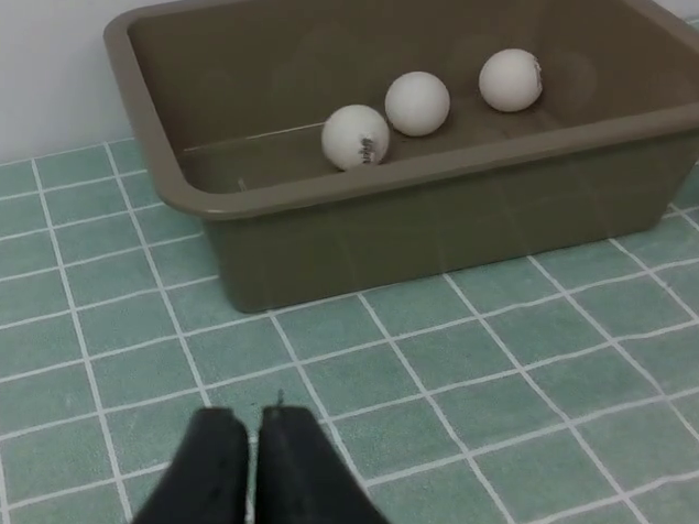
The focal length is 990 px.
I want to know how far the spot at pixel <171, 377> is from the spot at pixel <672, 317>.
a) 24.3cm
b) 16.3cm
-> a)
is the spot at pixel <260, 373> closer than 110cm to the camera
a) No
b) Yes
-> b)
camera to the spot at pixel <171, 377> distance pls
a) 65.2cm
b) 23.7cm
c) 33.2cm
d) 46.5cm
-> d)
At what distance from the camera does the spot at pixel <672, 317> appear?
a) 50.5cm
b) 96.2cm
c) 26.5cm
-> a)
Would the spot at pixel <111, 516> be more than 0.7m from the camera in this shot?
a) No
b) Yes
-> a)
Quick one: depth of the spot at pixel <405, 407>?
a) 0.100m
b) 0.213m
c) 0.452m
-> c)
